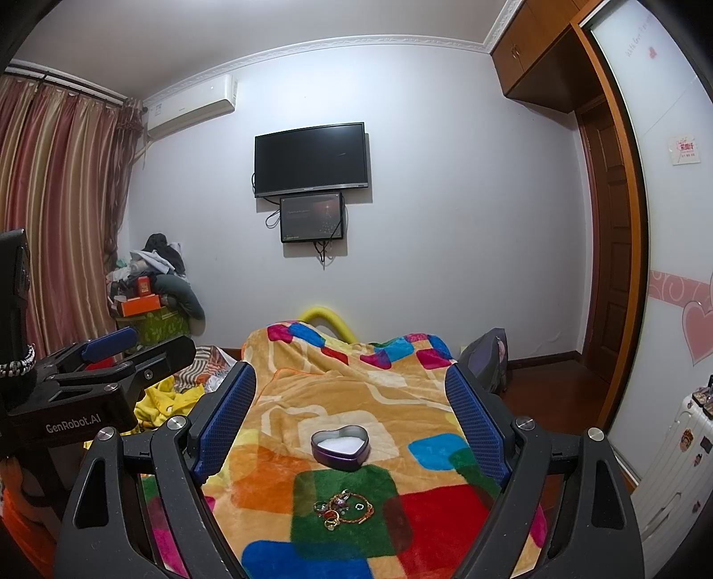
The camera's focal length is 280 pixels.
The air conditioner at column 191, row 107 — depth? Around 4.9 feet.
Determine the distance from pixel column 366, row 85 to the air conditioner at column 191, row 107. Around 4.3 feet.
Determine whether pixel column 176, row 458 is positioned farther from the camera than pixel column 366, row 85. No.
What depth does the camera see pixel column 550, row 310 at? Around 5.4 feet.
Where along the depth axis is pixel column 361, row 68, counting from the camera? Around 4.8 feet.
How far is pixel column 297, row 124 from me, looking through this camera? Around 5.2 feet.
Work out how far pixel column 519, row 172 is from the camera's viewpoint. Around 4.9 feet.
